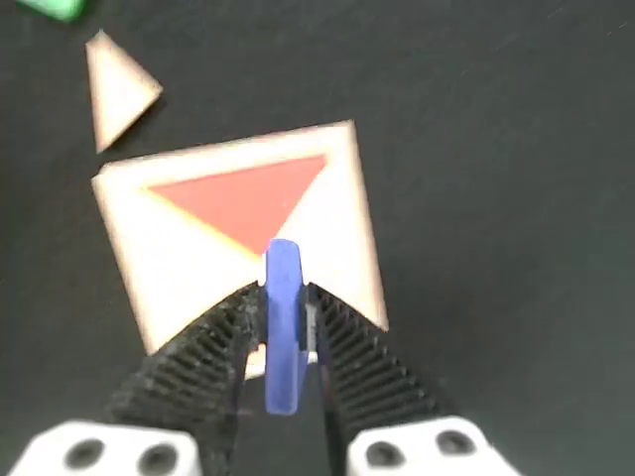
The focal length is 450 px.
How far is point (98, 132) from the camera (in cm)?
21.2
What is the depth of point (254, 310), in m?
0.118
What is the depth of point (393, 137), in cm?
24.2
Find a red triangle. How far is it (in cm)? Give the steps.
Pixel: (248, 203)
Edges: (237, 171), (251, 250)
Size in the image = √((251 - 237)² + (250 - 171)²) = 80 px
Real size ≈ 4.2 cm
Distance from the camera = focal length · real size / size in the image = 450 · 4.2 / 80 = 23.6 cm
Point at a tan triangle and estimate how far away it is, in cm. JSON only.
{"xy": [124, 89], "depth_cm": 21.1}
